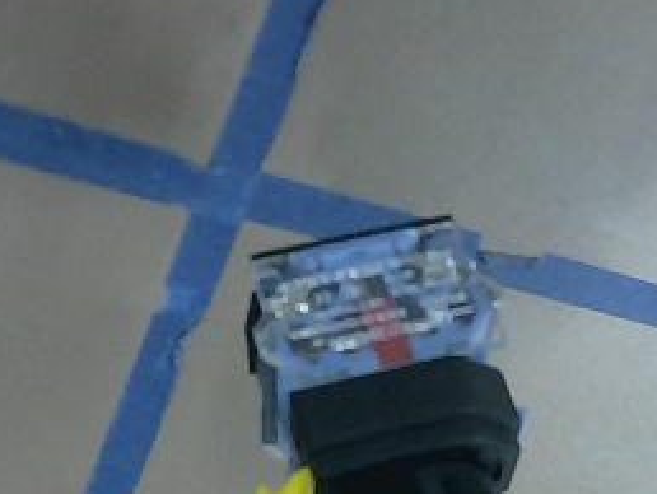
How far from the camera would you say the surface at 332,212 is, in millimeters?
217 millimeters.
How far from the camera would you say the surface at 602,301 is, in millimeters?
249 millimeters.
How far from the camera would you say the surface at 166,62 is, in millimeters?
191 millimeters.
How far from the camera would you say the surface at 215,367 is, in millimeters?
231 millimeters.
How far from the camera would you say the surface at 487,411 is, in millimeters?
167 millimeters.
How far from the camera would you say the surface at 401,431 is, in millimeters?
164 millimeters.
